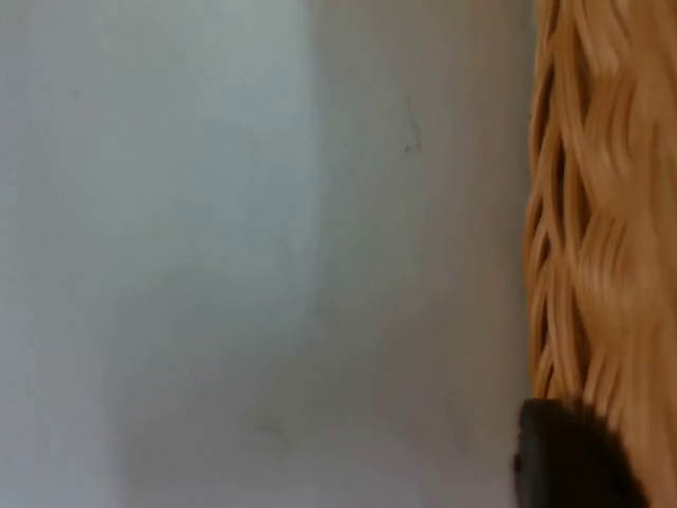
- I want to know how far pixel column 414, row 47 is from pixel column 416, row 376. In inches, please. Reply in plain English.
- Pixel column 414, row 47 and pixel column 416, row 376 sit about 2.8 inches from each other.
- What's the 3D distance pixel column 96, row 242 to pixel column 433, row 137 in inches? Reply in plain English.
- Straight-line distance, pixel column 96, row 242 to pixel column 433, row 137: 2.9 inches.
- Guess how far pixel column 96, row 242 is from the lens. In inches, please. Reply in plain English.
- The z-distance from the camera to pixel column 96, row 242 is 4.7 inches.
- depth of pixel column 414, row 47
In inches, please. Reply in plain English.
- The picture puts pixel column 414, row 47 at a depth of 5.7 inches.
